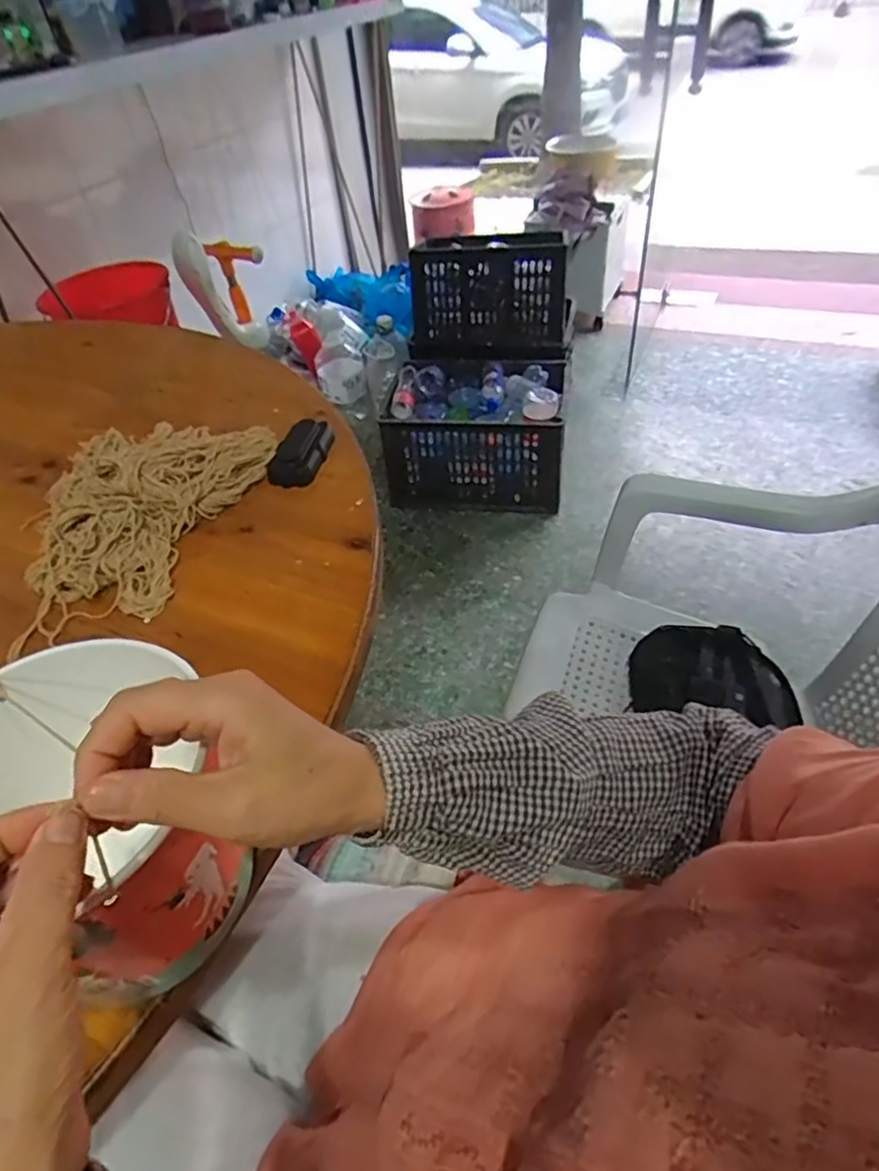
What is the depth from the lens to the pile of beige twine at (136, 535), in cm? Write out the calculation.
Edge pixels: (41, 616), (273, 432)
Actual size across the view ≈ 29.9 cm
Apparent size = √((273 − 41)² + (616 − 432)²) = 296 px
Focal length ≈ 650 px
Depth = focal length × actual size ÷ apparent size = 650 × 29.9 ÷ 296 = 65.7 cm
